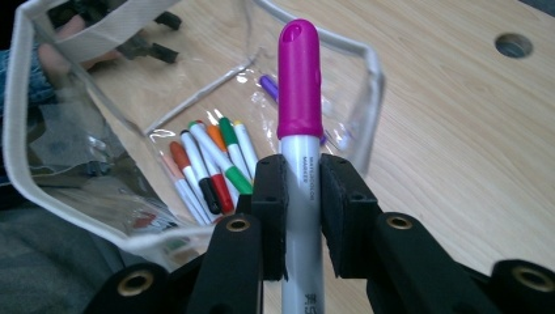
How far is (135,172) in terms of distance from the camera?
0.393 meters

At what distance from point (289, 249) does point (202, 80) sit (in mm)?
385

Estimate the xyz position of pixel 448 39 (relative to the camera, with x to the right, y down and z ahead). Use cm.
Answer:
(25.8, -17.7, 42.6)

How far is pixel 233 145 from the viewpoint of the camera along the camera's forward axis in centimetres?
36.2

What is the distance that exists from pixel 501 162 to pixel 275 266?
1.247 feet

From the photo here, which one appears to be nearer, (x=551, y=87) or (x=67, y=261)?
(x=67, y=261)

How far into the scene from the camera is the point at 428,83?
397 mm

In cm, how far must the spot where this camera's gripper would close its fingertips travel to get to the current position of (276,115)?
29.0

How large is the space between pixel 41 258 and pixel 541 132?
592 mm

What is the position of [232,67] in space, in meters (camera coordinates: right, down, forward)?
(-0.069, -0.138, 0.439)

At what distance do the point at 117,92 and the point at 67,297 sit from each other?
289 millimetres

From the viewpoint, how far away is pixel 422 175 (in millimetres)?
344

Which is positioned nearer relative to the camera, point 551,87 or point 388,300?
point 388,300

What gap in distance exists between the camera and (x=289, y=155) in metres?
0.111

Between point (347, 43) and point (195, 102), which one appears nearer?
point (347, 43)

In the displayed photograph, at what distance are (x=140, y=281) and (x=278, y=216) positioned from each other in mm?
35

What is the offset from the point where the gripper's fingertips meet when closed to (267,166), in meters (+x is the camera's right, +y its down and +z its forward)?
(-0.012, -0.003, -0.010)

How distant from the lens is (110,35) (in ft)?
0.852

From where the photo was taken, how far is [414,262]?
0.057 metres

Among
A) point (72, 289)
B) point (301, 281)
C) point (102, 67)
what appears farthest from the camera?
point (102, 67)

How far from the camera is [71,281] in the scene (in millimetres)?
292

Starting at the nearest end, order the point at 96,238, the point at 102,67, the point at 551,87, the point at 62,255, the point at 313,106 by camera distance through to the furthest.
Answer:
the point at 313,106 < the point at 62,255 < the point at 96,238 < the point at 551,87 < the point at 102,67

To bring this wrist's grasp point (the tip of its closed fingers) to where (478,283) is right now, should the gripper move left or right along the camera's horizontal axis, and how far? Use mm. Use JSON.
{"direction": "right", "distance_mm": 36}

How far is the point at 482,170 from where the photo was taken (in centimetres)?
34.0

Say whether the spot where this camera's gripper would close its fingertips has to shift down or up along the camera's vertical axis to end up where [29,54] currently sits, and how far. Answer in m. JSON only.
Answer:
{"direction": "up", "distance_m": 0.078}

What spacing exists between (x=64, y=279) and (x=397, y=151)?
0.399 m

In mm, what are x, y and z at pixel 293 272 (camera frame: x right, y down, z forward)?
(6, 39, 94)
